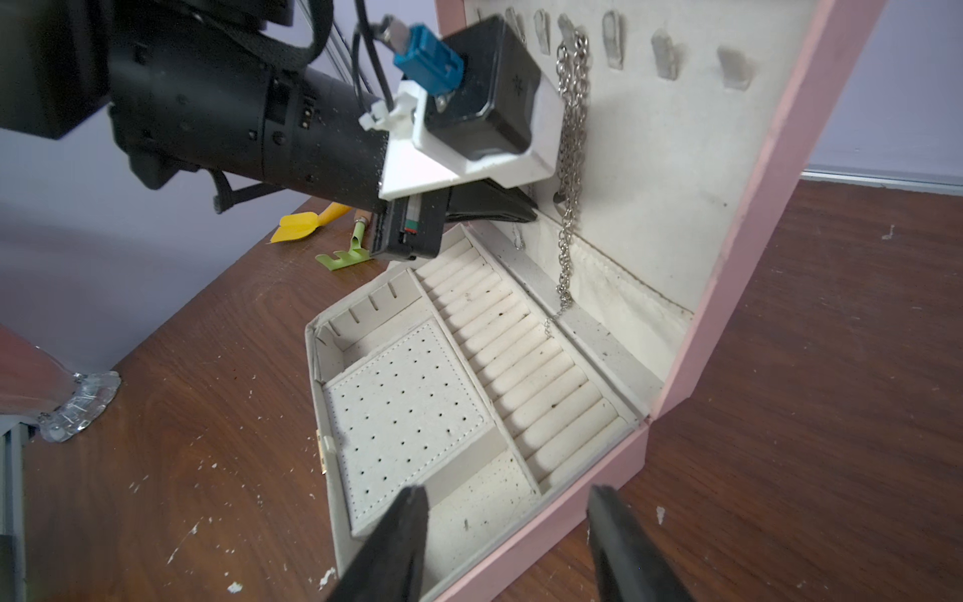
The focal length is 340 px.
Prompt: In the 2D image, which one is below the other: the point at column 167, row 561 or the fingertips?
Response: In the 2D image, the point at column 167, row 561 is below the fingertips.

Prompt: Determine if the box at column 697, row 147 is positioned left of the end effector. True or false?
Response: false

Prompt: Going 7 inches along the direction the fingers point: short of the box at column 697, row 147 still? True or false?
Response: false

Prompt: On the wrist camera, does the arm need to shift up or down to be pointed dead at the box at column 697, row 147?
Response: Up, in the camera frame.

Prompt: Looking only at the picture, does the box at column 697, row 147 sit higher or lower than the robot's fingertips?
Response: The box at column 697, row 147 is higher in the picture.

